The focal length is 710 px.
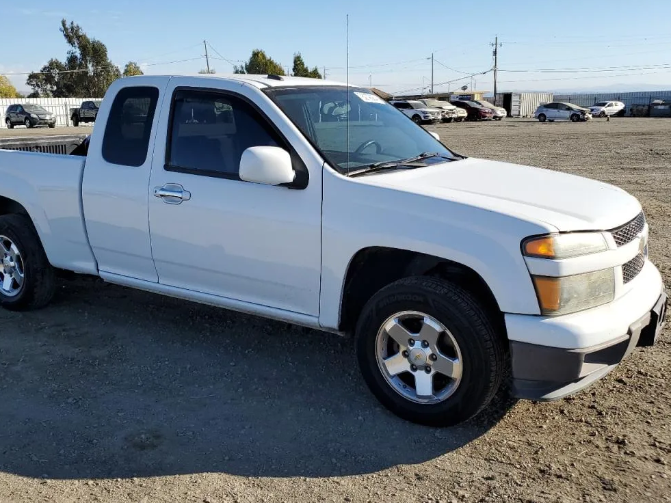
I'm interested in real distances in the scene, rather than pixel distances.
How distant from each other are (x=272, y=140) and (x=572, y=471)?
2509 millimetres

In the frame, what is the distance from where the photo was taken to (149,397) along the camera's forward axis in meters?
4.30

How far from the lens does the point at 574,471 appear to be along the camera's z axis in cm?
347

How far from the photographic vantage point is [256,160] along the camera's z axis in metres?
3.99

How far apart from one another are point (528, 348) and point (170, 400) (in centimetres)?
214

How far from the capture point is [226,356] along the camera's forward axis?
4917 millimetres

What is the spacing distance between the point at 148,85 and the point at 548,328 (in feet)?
10.4

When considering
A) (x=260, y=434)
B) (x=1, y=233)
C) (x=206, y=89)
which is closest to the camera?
(x=260, y=434)

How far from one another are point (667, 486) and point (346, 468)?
1.50m

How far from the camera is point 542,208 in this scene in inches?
146

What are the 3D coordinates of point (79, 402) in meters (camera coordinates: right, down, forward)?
(-1.54, 0.91, 4.22)

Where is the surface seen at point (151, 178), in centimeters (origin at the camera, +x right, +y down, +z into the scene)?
(-124, -49, 475)

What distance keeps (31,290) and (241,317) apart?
173 centimetres

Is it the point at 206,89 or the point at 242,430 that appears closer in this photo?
the point at 242,430

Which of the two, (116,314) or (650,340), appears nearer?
(650,340)

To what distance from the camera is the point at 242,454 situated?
12.0 ft

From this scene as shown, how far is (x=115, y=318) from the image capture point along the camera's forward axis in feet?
18.8

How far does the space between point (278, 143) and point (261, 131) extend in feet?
0.56

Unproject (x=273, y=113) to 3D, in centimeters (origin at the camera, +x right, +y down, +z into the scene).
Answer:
(-38, -85, 436)

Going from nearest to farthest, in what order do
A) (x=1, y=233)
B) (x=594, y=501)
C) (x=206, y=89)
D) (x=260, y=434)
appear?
1. (x=594, y=501)
2. (x=260, y=434)
3. (x=206, y=89)
4. (x=1, y=233)

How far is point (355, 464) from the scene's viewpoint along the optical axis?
3568 mm

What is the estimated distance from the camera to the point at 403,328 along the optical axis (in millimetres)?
3877
